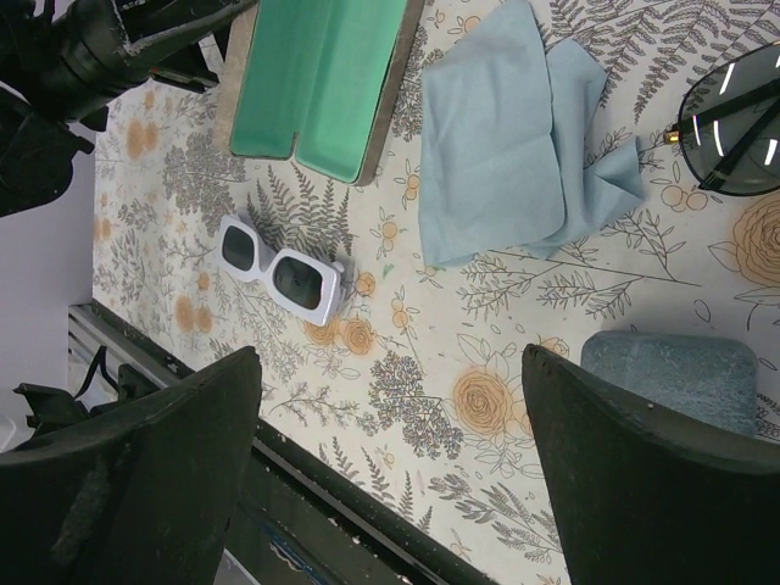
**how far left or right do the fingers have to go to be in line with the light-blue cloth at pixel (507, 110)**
6.5 cm right

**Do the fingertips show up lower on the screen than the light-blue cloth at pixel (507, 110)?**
yes

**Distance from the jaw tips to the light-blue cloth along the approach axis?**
16.9 cm

